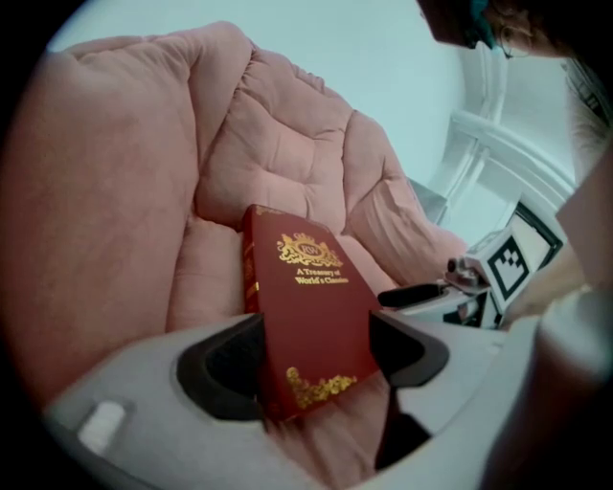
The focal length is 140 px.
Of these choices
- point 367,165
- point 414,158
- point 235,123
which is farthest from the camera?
point 414,158

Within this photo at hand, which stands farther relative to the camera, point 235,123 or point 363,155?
point 363,155

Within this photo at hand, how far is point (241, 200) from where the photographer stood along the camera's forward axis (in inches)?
9.38

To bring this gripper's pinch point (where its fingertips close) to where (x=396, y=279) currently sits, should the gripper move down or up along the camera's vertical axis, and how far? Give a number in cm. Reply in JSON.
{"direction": "down", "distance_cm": 2.8}

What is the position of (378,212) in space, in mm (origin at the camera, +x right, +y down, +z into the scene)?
(171, -77, 347)

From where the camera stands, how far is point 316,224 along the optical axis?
0.309m

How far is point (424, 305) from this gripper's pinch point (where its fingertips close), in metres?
0.110

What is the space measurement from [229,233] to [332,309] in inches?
7.10

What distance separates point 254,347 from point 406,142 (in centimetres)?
150.2

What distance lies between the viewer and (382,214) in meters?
0.339

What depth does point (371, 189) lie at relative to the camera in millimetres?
404

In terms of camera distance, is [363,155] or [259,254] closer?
[259,254]

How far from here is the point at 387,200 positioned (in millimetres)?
349

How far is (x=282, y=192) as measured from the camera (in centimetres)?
31.2

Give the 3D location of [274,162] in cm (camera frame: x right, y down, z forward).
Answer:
(-8.8, -19.0, 31.0)

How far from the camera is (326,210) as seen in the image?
0.369 metres

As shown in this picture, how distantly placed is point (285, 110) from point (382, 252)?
0.432 metres

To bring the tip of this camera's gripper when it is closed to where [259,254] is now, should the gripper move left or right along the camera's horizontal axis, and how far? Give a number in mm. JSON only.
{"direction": "left", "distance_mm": 69}

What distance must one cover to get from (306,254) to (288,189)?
19.7cm

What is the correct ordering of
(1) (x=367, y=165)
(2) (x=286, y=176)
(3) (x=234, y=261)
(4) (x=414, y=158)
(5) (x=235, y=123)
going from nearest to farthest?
1. (3) (x=234, y=261)
2. (5) (x=235, y=123)
3. (2) (x=286, y=176)
4. (1) (x=367, y=165)
5. (4) (x=414, y=158)

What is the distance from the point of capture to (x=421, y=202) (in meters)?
0.478

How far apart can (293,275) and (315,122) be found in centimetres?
42.9

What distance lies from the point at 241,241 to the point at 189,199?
9.2cm

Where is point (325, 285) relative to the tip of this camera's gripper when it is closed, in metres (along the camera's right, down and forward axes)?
(0.009, 0.000, 0.066)

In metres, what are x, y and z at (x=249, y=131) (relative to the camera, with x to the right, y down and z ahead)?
(-0.128, -0.230, 0.242)

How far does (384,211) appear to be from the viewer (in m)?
0.340

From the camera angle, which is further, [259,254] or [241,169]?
[241,169]
